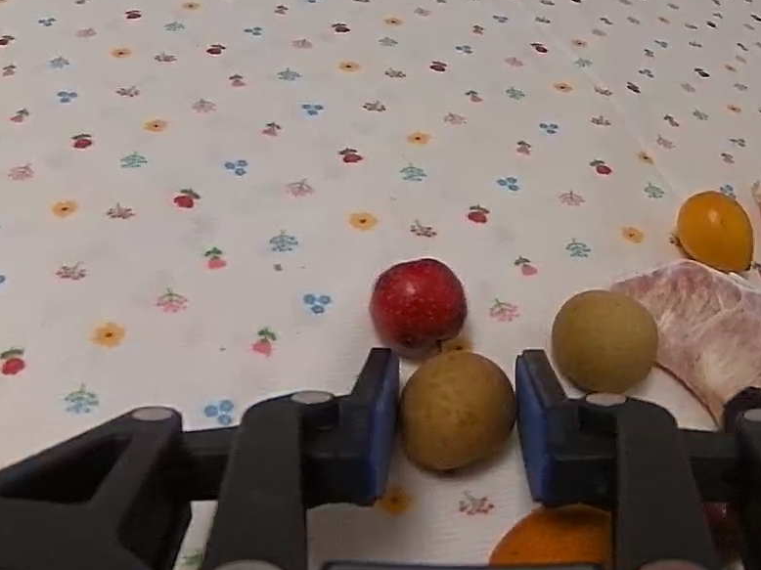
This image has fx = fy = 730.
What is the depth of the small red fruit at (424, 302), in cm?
17.5
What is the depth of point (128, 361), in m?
0.158
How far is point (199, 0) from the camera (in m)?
0.295
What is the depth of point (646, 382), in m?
0.187
